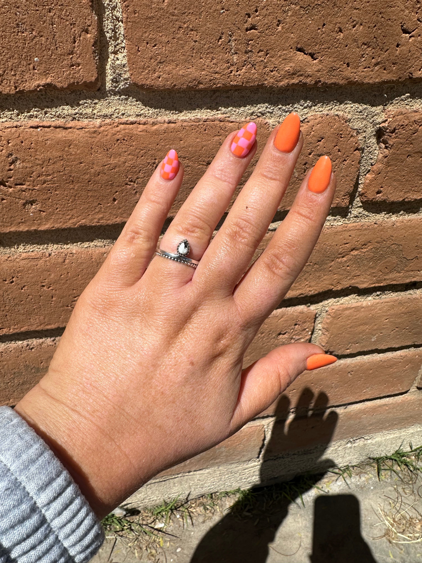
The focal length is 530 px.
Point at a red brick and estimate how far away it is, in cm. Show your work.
Pixel: (225, 452)
Edges: (158, 476), (264, 436)
Span in the image = √((264 − 158)² + (476 − 436)²) = 113 px
Actual span ≈ 15.0 cm
Distance from the camera = focal length × actual span ÷ span in the image = 530 × 15.0 ÷ 113 = 70.4 cm
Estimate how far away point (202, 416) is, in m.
0.45
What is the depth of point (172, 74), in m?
0.43
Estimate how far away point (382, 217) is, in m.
0.54
